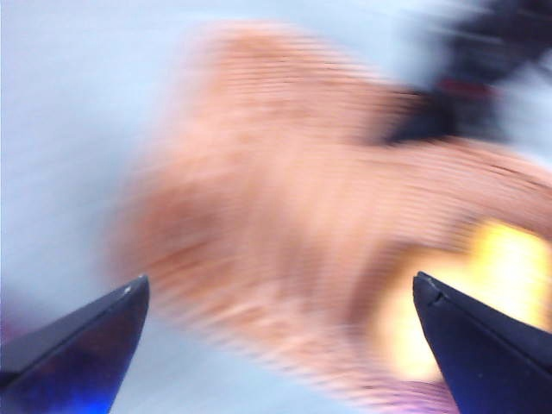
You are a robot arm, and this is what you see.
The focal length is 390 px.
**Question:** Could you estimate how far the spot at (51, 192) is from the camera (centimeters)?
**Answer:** 38.4 centimeters.

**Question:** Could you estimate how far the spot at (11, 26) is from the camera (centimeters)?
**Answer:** I'd say 45.8 centimeters.

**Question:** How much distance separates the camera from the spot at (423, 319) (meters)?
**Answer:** Looks like 0.098 meters.

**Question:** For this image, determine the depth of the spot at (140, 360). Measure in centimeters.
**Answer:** The depth is 9.6 centimeters.

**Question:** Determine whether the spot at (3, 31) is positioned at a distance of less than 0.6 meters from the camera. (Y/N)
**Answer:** Y

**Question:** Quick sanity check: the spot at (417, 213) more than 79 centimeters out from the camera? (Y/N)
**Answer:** N

